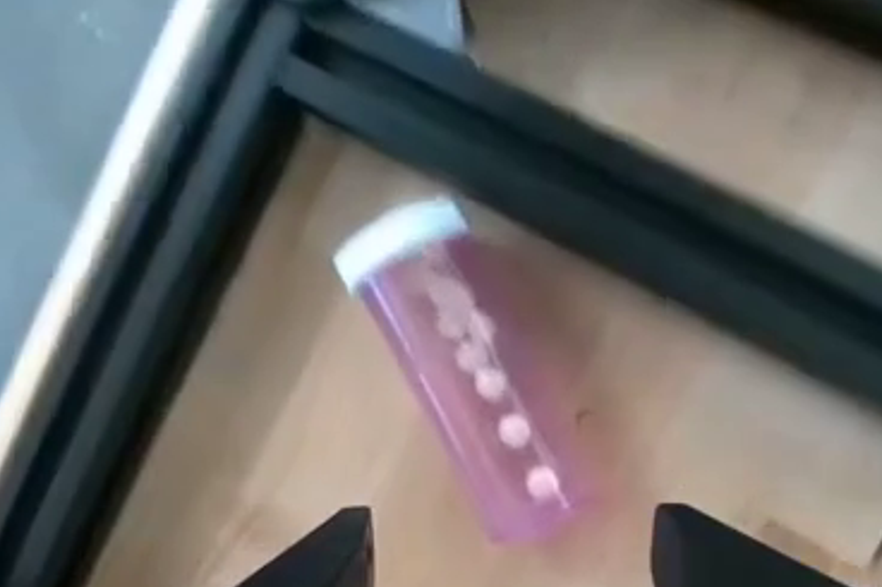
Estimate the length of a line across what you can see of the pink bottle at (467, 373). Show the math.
Actual size ≈ 2.5 cm
Opposite edges: (422, 400), (524, 341)
Apparent size = √((524 − 422)² + (400 − 341)²) = 118 px
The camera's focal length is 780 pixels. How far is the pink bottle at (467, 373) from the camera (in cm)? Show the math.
Distance = focal length × actual size / apparent size = 780 × 2.5 / 118 = 16.5 cm
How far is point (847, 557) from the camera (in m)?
0.146
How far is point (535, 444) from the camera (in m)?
0.159
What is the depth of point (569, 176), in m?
0.139
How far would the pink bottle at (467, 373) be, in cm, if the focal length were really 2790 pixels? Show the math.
Distance = focal length × actual size / apparent size = 2790 × 2.5 / 118 = 59.1 cm
